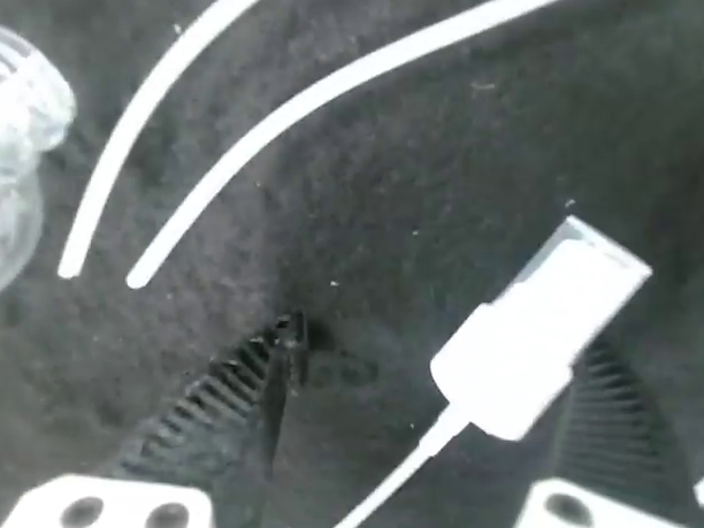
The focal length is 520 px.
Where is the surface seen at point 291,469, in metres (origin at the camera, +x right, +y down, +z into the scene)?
(-0.017, 0.058, 0.146)

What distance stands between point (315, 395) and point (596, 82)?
0.305 ft

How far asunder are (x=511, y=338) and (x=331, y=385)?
46 millimetres

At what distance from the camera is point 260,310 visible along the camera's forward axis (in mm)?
121

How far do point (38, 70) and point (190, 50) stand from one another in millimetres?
30

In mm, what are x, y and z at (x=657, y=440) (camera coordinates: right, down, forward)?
(51, 29, 88)

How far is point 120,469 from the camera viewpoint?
0.083 meters

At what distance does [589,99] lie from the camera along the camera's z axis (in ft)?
0.313

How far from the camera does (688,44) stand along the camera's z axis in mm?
90

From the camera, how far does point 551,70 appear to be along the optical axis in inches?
3.68

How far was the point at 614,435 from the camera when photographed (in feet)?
0.292

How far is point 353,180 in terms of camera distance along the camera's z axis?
0.346 ft

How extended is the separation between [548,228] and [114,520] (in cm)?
9.2

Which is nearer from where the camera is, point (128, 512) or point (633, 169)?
point (128, 512)

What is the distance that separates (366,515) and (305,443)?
0.106ft

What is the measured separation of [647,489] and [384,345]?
59mm

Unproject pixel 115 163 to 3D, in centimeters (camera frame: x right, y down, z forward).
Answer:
(-4.9, -2.1, 10.7)

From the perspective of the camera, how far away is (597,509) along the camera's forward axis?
0.074 meters

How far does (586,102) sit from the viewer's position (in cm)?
9.6
